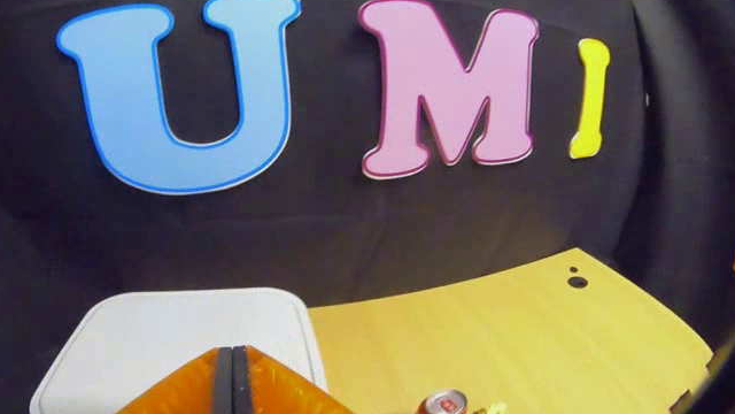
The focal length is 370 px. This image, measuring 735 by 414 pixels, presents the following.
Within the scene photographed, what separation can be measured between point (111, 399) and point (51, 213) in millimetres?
423

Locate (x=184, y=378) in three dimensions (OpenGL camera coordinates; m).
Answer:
(-0.059, -0.073, -0.108)

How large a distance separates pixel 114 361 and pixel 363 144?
1.493ft

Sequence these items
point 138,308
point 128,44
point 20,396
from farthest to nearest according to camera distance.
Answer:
point 20,396 → point 128,44 → point 138,308

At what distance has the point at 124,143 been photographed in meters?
0.40

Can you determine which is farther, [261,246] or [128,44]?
[261,246]

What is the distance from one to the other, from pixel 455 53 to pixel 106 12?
0.51 metres

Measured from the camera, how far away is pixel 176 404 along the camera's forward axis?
8.9cm

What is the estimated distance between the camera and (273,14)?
0.41m

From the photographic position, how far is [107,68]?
1.138ft

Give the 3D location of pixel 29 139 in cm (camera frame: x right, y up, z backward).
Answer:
(-46.3, 10.3, -34.3)

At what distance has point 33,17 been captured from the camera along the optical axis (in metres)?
0.27

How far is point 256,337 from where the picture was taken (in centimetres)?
27.2

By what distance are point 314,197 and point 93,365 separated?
16.47 inches

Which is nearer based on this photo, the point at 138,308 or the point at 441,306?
the point at 138,308

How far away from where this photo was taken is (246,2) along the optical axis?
0.39 meters

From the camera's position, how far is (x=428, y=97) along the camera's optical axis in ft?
1.79

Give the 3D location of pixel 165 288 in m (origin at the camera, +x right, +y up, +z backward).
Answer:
(-0.339, -0.171, -0.558)

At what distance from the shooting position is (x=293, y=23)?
427 mm

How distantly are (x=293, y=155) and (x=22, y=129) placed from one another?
410 millimetres

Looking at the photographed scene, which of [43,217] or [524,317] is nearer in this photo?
[43,217]

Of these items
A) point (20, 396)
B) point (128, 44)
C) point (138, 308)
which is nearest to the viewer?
point (138, 308)

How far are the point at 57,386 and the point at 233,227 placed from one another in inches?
15.90
